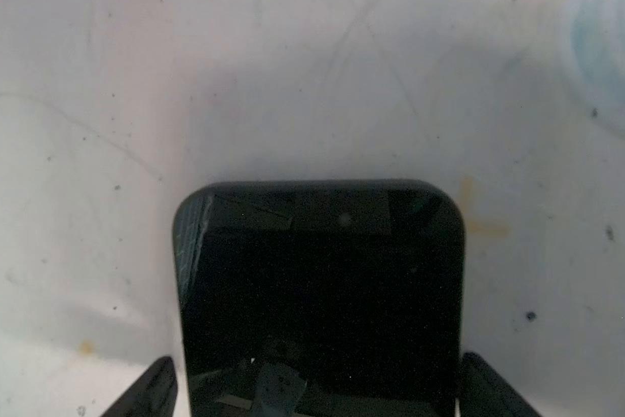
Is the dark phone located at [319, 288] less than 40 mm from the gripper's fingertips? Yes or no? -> yes
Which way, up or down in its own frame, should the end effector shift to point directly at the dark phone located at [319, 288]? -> up
